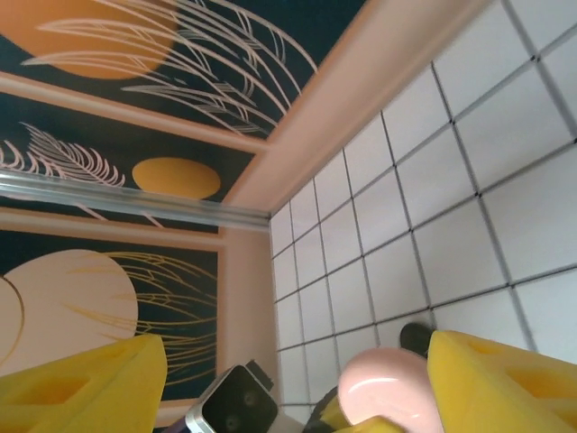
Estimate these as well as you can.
how far to strafe and how far to raise or lower to aim at the pink rounded charging case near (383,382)
Answer in a sentence.

Move 39 millimetres right and 58 millimetres down to align with the pink rounded charging case.

How far in front of the tool tip does the pink rounded charging case sit along the tool axis, ignoring sideways offset? Tell me briefly.

About 37 millimetres along the axis.

